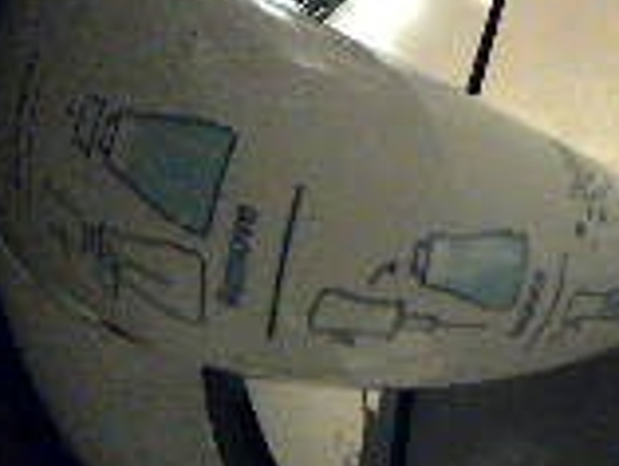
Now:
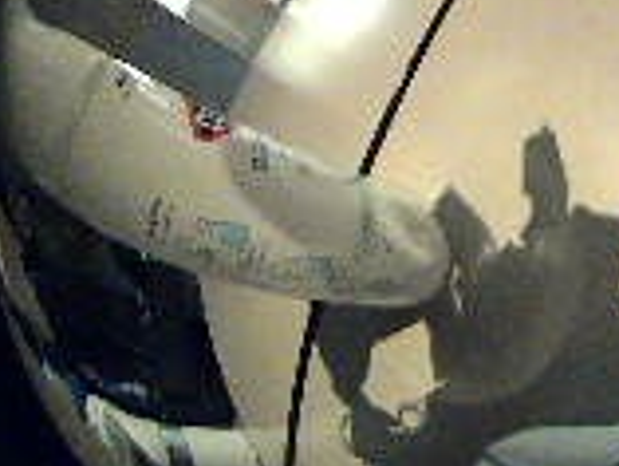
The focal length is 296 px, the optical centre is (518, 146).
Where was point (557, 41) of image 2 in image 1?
out of view
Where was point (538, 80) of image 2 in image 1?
out of view
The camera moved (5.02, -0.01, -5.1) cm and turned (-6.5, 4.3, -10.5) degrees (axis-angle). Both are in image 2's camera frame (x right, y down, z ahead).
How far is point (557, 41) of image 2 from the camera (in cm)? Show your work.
Same point in image 1: out of view, so can't triangulate
Depth ≈ 16.8 cm
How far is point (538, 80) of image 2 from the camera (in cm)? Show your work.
Same point in image 1: out of view, so can't triangulate
Depth ≈ 16.3 cm
